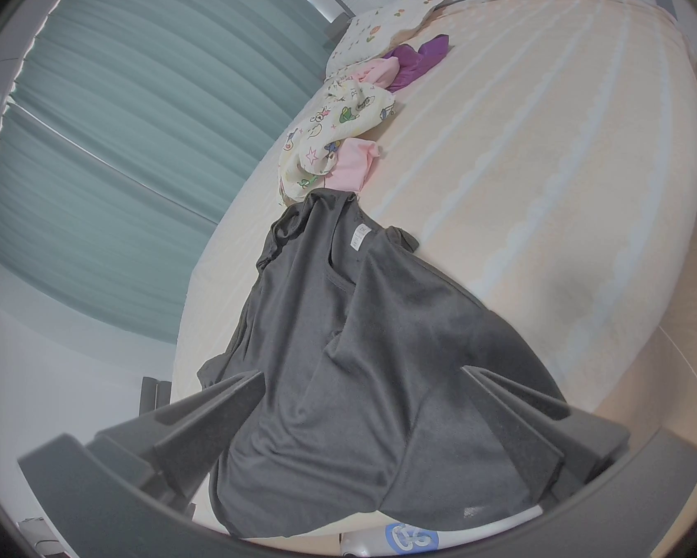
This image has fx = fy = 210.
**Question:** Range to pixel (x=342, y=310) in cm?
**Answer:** 22.7

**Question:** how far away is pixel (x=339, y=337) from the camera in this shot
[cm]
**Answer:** 19.9

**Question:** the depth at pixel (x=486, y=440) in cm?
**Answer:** 9.9

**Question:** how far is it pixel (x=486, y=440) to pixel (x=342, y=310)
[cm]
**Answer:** 17.1

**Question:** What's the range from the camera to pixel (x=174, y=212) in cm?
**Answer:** 131.7

